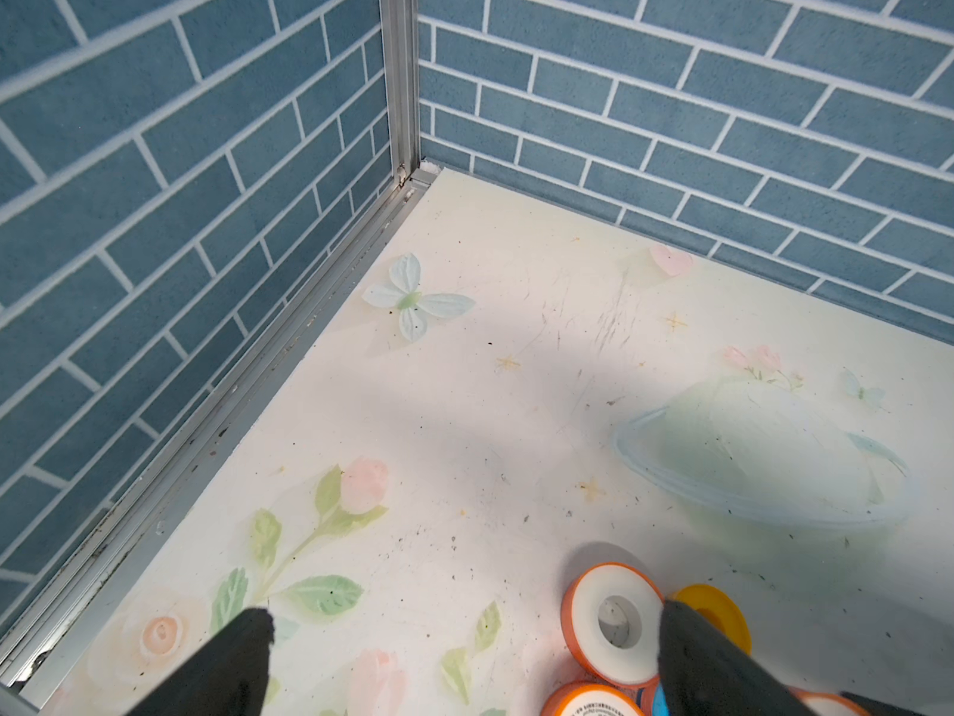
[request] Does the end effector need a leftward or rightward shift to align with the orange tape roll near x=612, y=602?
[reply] Right
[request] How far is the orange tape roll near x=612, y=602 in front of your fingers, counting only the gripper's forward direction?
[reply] 14.0 centimeters
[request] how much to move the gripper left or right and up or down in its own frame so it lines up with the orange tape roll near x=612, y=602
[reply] Right by 11.5 centimeters, then down by 18.9 centimeters
